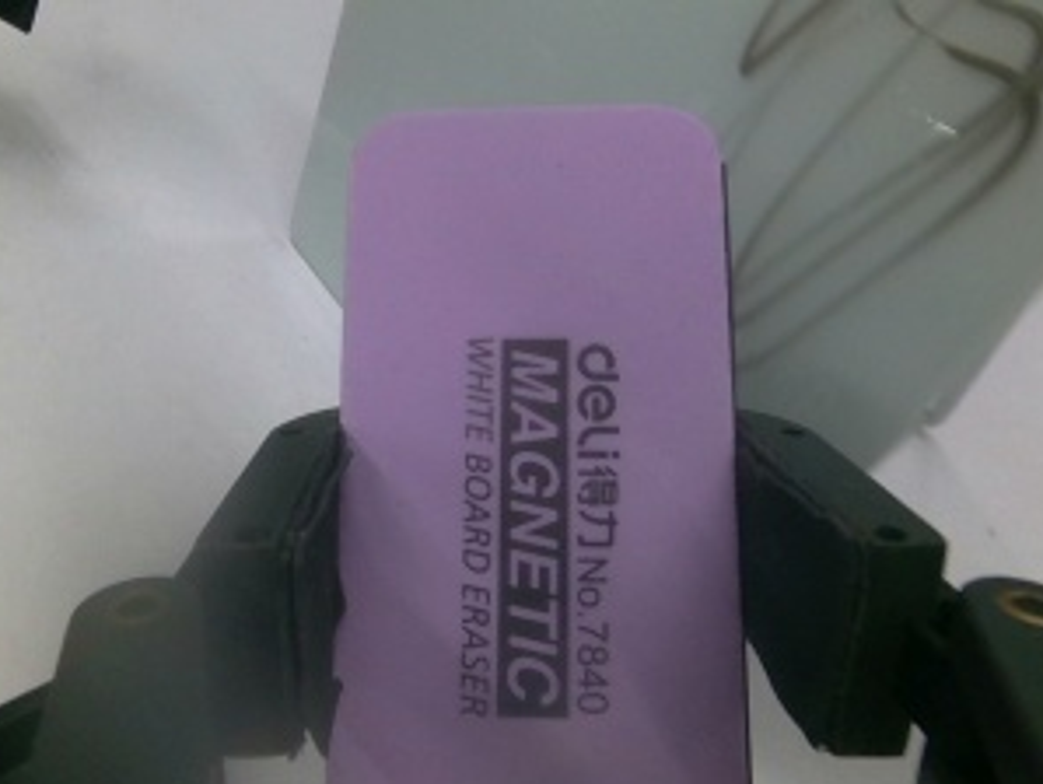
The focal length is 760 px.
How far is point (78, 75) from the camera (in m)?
0.373
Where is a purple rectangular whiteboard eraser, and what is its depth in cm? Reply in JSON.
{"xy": [540, 635], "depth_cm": 8.1}
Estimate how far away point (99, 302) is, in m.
0.272
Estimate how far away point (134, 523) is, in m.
0.216
